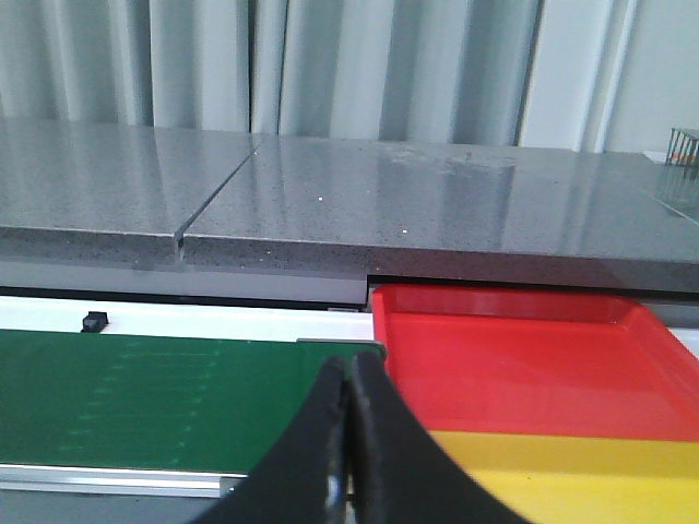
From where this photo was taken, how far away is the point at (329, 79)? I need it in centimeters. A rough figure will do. 121 centimeters
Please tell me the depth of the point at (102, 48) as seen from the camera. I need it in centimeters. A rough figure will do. 119 centimeters
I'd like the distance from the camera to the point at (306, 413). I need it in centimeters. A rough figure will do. 9 centimeters
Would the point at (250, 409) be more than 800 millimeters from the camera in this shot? no
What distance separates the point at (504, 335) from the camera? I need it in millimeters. 629 millimeters
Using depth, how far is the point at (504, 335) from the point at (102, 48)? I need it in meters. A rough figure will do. 1.06 meters
